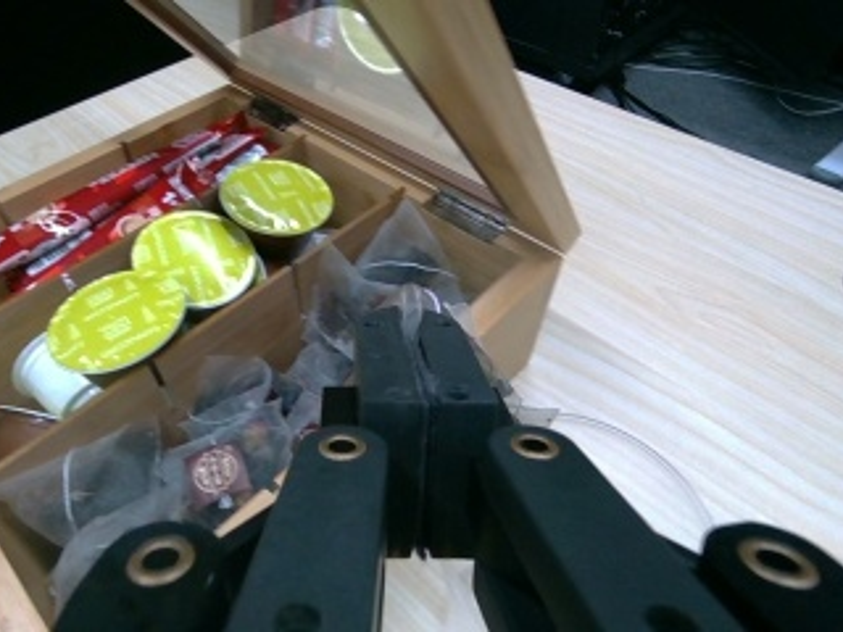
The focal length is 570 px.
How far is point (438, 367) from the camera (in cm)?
8.8
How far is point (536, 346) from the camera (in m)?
0.302
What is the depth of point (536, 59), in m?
1.676
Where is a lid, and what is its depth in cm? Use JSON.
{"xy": [117, 319], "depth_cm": 21.3}
